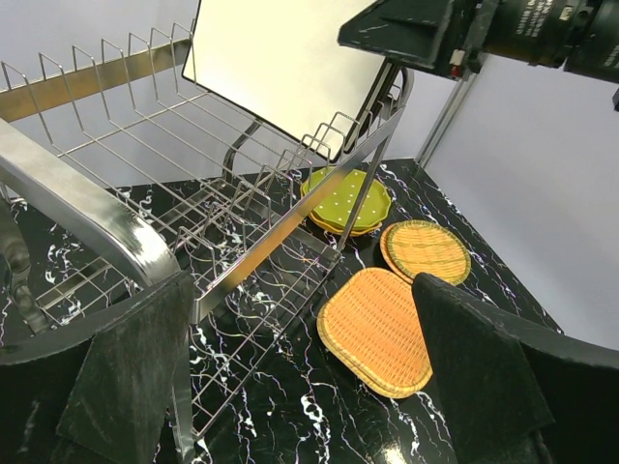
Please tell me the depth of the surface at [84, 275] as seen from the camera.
Roughly 23.9 inches.
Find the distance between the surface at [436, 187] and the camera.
39.7 inches from the camera.
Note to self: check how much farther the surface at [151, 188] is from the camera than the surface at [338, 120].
The surface at [151, 188] is farther by 15.4 inches.
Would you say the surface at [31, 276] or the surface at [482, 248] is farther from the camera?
That would be the surface at [482, 248].
